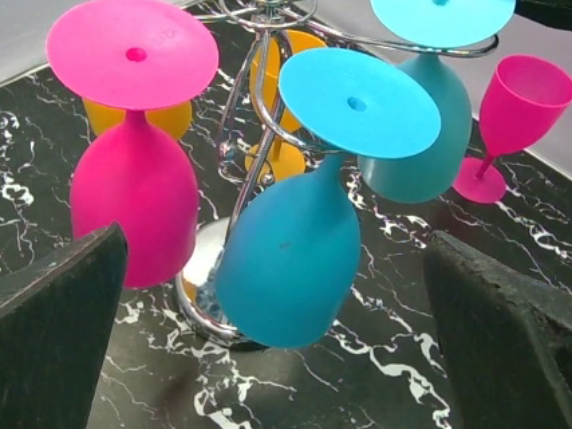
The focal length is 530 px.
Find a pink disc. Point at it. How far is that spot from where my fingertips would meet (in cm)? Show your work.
Where the fingertips would meet: at (271, 242), depth ≈ 14.9 cm
Pink disc: at (137, 54), depth ≈ 24.1 cm
Ahead = object depth - fingertip depth = 24.1 - 14.9 = 9.2 cm
Right of the fingertips ≈ -6.3 cm
Down from the fingertips ≈ -7.4 cm
Total distance = sqrt(ahead^2 + right^2 + down^2) = sqrt(9.2^2 + (-6.3)^2 + (-7.4)^2) = 13.4 cm
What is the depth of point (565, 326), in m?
0.079
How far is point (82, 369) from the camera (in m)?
0.118
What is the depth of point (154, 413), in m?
0.448
